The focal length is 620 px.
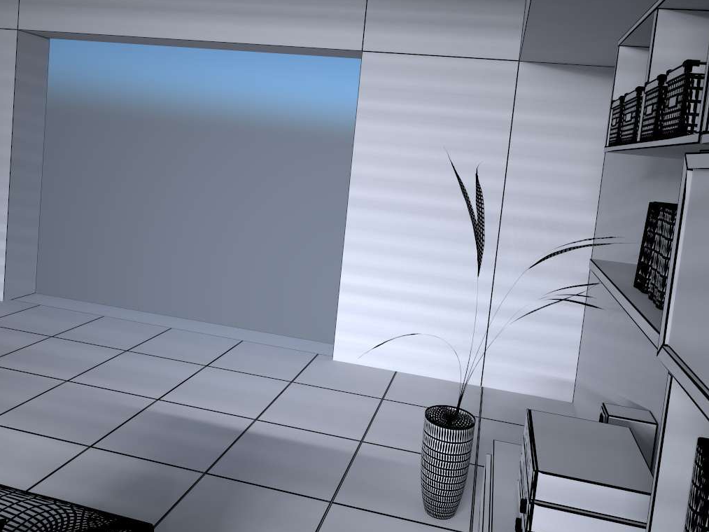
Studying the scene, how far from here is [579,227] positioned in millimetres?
4037

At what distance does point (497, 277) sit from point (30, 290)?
4004 mm

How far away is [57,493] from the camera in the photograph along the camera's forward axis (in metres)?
2.69

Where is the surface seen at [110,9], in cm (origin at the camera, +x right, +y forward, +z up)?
(-187, 455, 196)

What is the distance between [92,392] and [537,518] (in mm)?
2767

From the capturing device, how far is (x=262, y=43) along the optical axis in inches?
170

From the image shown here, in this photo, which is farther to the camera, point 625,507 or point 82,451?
point 82,451

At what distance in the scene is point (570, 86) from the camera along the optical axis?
390cm

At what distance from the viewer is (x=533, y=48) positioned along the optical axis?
347cm

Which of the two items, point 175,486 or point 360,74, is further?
point 360,74

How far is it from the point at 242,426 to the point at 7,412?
1.22 m

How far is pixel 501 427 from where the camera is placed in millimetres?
3754

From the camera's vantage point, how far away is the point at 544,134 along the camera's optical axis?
13.1 ft

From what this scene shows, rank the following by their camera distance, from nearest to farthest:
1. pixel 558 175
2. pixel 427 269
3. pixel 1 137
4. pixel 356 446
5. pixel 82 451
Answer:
pixel 82 451
pixel 356 446
pixel 558 175
pixel 427 269
pixel 1 137

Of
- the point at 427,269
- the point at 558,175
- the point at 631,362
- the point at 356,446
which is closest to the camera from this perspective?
the point at 631,362

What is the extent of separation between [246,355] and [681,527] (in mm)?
3533

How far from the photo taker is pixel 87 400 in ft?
11.7

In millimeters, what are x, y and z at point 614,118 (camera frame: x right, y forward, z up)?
(897, 2079, 506)

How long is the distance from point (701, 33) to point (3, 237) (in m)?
5.18

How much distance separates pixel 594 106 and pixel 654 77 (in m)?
2.39

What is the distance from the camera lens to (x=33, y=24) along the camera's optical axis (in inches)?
186

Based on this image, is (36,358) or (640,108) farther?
(36,358)

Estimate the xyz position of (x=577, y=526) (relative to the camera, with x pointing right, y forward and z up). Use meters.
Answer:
(0.60, 1.74, -0.69)
